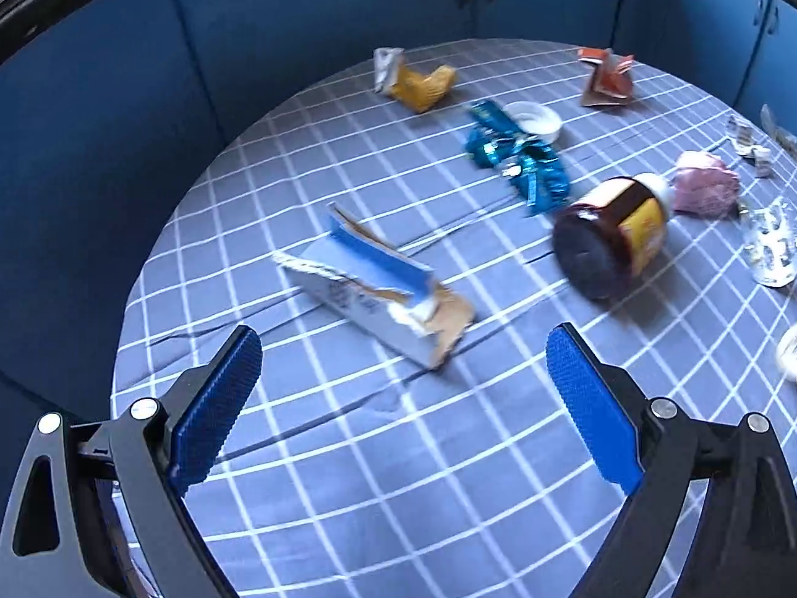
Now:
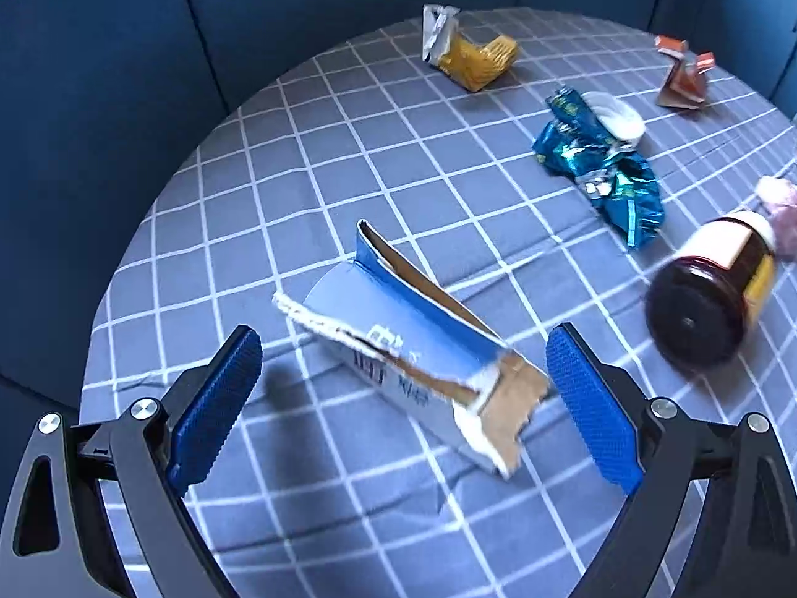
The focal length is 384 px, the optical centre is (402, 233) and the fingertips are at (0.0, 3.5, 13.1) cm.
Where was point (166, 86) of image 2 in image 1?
[175, 122]
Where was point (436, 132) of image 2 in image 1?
[390, 145]
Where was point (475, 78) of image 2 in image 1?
[421, 102]
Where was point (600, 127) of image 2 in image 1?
[513, 126]
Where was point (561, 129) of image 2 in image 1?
[485, 132]
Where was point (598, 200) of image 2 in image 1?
[512, 180]
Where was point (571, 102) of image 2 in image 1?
[486, 109]
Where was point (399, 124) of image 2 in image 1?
[362, 142]
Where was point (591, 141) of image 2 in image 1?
[502, 136]
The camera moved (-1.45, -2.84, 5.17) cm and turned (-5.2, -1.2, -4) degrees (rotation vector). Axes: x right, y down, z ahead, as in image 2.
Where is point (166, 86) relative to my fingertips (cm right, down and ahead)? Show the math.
Same point in image 1: (175, 122)
Lens distortion: too large to triangulate
Depth by eye ≈ 21.3 cm
Right of the camera ≈ -16.3 cm
Down from the camera ≈ -10.1 cm
From the fingertips = (right, down, depth) − fingertips = (-16.3, -10.1, 21.3) − (0.0, 3.5, 13.1) = (-16.3, -13.6, 8.2) cm
Between the fingers? no
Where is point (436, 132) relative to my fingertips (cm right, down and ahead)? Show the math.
Same point in image 1: (390, 145)
Lens distortion: small
With the camera's turn undone = (390, 145) rotated by (5.2, 1.2, 4) degrees = (405, 107)
Shift in x = 405 − 436 = -31 px
Pixels from centre = 405 − 402 = 3 px
Depth = (focal length × move right − pixels from centre × move ahead) / shift = (384 × (-1.45) − 3 × 5.17) / (-31) = (-556.8 − 15.51) / (-31) = -572.31 / (-31) = 18.5 cm
Right of the camera = (x − centre x) × depth / focal length = (436 − 402) × 18.5 / 384 = 1.6 cm
Down from the camera = (y − centre y) × depth / focal length = (132 − 233) × 18.5 / 384 = -4.9 cm
From the fingertips = (right, down, depth) − fingertips = (1.6, -4.9, 18.5) − (0.0, 3.5, 13.1) = (1.6, -8.4, 5.4) cm
Between the fingers? no
